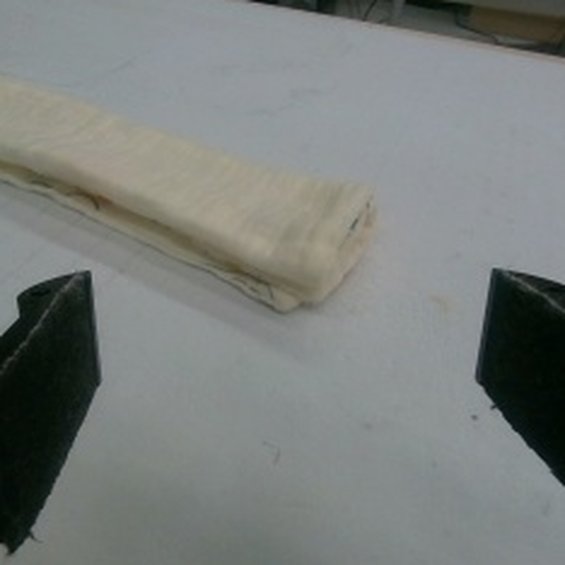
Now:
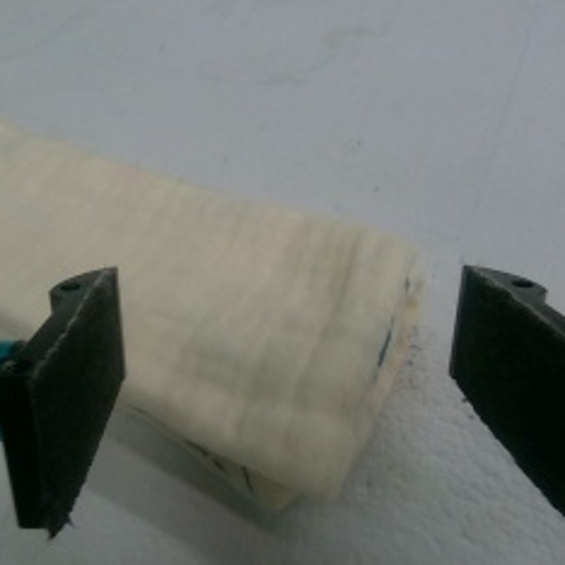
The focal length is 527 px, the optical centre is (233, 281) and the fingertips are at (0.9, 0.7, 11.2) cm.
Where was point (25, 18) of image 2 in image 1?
[89, 65]
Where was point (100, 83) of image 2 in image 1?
[143, 105]
